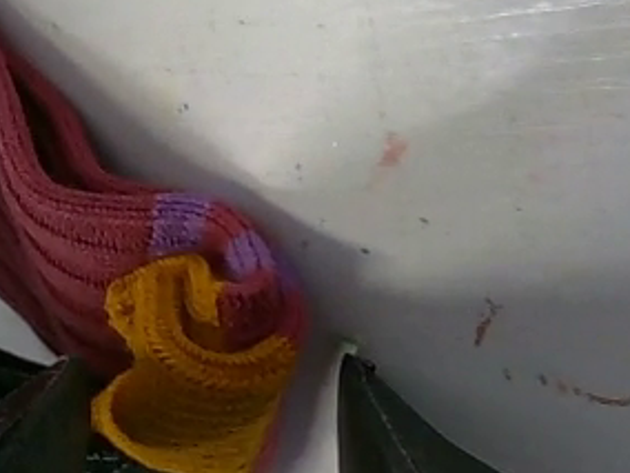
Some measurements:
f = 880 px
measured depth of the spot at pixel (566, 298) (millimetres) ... 114
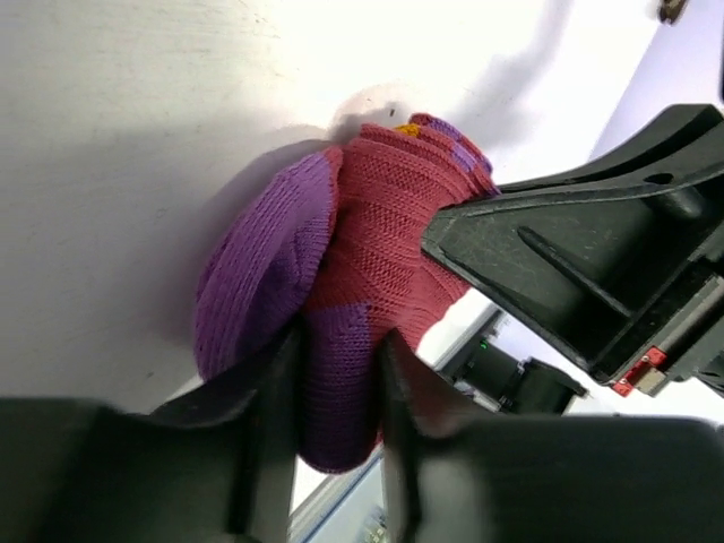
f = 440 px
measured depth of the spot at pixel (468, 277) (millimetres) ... 149
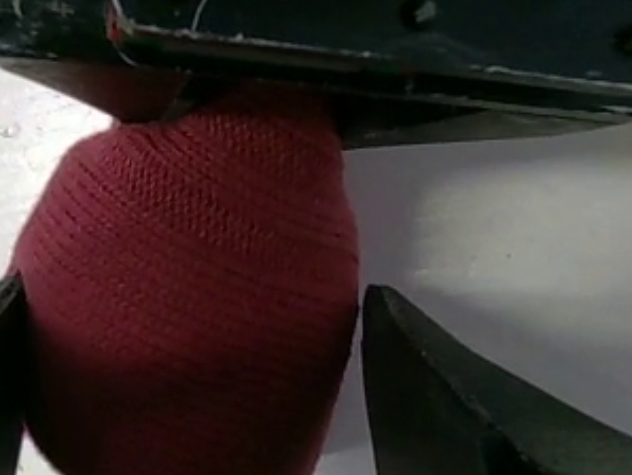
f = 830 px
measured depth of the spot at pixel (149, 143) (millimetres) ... 118
